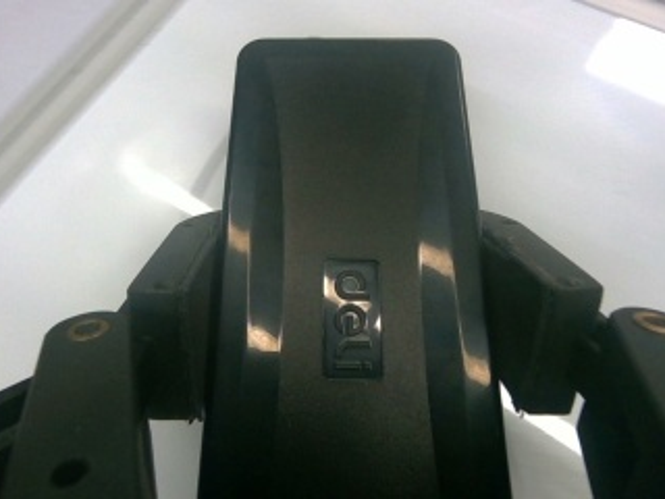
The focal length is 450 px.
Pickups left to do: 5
Estimate the camera's range to the glossy black plastic eraser near (350,260).
Answer: 8.0cm
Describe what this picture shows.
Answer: A black plastic object marked "deli" sits between the two dark jaws of a gripper, above a shiny white surface.
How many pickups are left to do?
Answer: 5 pickups
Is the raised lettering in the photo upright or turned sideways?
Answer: The lettering is turned sideways.
Give the 3D distance separating the glossy black plastic eraser near (350,260) and point (171,387).
Answer: 3.6cm
What's the length of the vector from point (235,102) to point (169,441)?
Answer: 7.2cm
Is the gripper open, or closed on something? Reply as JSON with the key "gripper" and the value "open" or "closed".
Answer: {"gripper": "closed"}
How far from the camera would you say point (171,387) is?
Answer: 7.1cm
